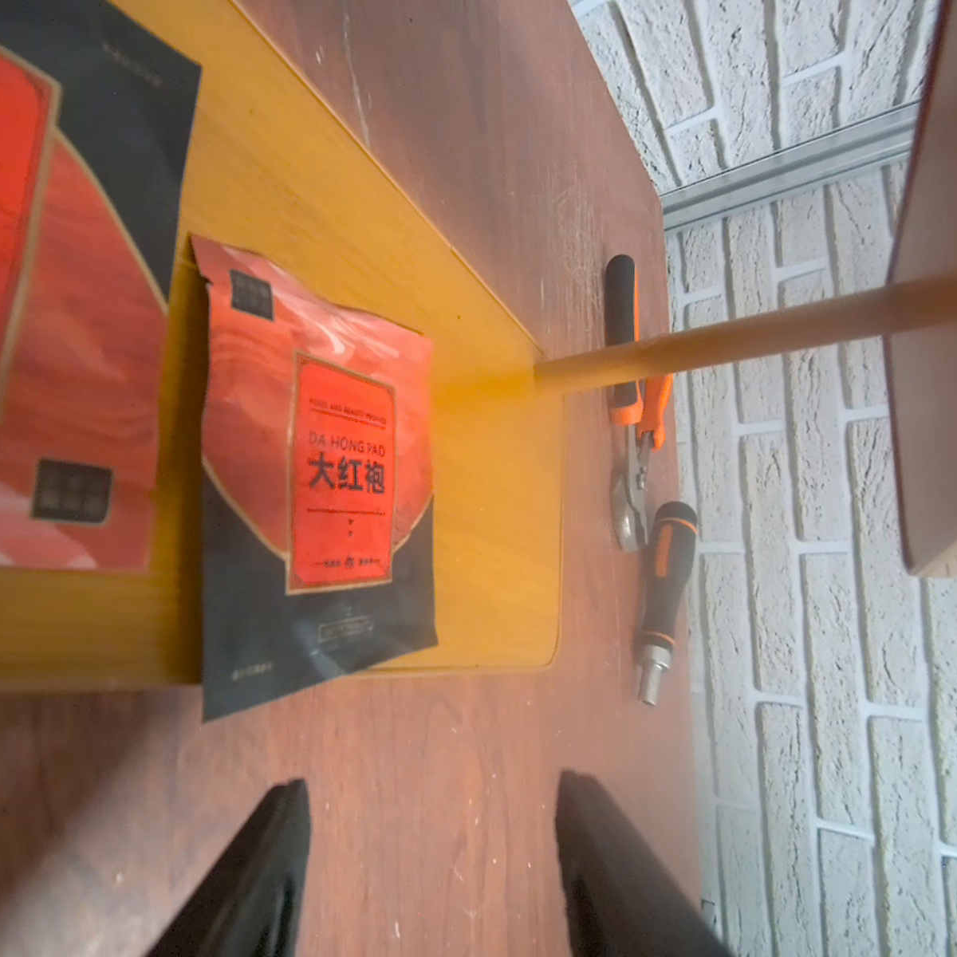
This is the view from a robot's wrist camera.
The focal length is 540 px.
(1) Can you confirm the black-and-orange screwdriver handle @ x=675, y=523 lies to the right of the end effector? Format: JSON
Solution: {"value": true}
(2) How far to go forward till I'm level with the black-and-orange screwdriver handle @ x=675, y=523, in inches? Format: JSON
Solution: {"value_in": 11.7}
